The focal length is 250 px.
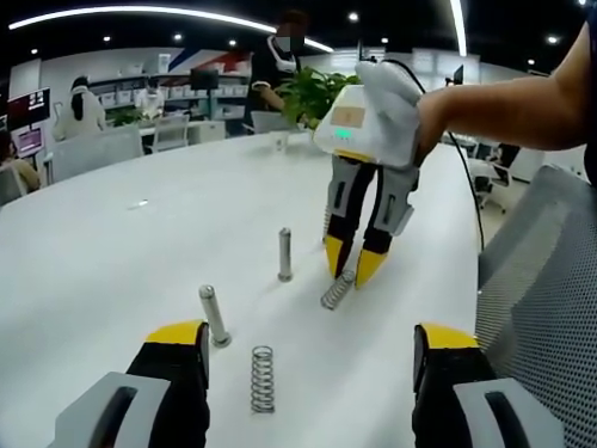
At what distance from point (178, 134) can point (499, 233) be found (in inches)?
116.55

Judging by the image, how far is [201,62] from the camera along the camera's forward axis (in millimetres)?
3754

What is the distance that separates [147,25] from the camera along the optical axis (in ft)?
8.945

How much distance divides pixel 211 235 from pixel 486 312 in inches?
14.95

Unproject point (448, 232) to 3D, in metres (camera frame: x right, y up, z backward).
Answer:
(0.251, -0.017, -0.371)

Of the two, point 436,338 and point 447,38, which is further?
point 447,38

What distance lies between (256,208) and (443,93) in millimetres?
348

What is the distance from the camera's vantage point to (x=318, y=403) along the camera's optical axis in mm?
144

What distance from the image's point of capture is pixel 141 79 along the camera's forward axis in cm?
322.7

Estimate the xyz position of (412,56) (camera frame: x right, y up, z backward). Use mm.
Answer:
(2162, 3230, -3727)

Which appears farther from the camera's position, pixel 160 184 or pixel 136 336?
pixel 160 184

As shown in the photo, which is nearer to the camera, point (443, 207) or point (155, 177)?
point (443, 207)

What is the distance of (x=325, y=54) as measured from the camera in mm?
4569

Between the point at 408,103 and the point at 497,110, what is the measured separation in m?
0.167

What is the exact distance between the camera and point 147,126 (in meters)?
2.535

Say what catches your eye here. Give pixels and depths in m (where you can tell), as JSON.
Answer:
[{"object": "grey mesh chair", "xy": [585, 308]}, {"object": "pin", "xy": [213, 313], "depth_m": 0.171}]

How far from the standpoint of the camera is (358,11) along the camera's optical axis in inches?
117.43

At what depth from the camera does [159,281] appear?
25.5cm
